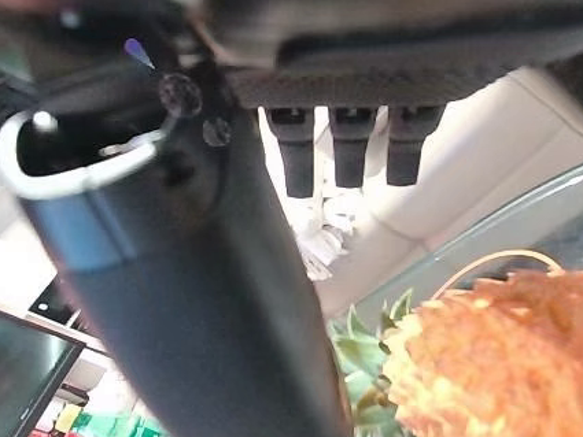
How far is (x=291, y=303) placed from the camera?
7.4 centimetres

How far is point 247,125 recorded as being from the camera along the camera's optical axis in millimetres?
64

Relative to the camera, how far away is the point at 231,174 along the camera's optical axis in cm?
6.2

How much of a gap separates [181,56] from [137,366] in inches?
1.84

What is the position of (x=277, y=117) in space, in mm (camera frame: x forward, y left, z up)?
(126, 4, 31)

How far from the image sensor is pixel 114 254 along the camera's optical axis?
5.8 cm

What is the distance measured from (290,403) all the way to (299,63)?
0.059 meters

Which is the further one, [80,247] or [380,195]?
[380,195]

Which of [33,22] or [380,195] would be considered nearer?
[33,22]

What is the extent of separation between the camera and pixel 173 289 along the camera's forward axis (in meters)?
0.061

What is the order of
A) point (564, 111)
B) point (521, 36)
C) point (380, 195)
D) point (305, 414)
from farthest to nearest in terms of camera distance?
point (380, 195), point (564, 111), point (305, 414), point (521, 36)

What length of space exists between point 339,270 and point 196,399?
0.758 meters

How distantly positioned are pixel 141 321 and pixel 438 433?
157 mm

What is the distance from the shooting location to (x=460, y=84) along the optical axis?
0.225 feet

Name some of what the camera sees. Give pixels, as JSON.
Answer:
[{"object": "pineapple", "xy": [546, 393]}]

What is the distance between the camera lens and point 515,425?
0.512 feet

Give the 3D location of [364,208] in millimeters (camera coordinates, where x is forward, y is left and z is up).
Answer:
(742, -130, 19)

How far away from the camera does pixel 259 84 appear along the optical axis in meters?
0.066
